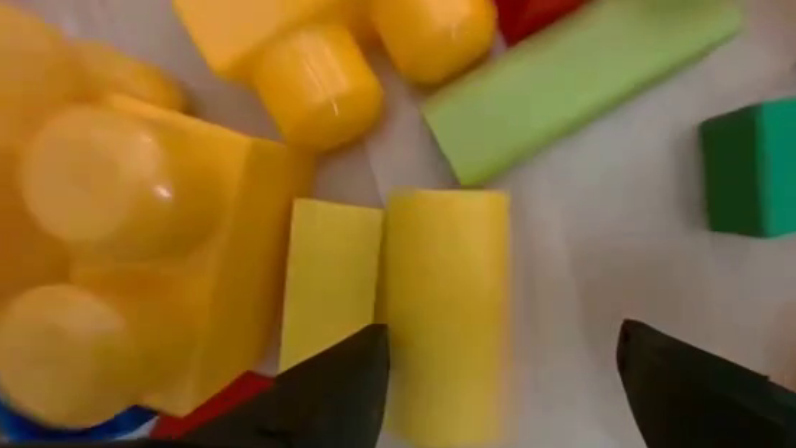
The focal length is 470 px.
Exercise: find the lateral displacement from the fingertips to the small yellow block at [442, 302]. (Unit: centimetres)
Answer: Left by 1.5 cm.
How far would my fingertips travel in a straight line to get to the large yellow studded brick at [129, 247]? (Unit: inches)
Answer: Approximately 3.1 in.
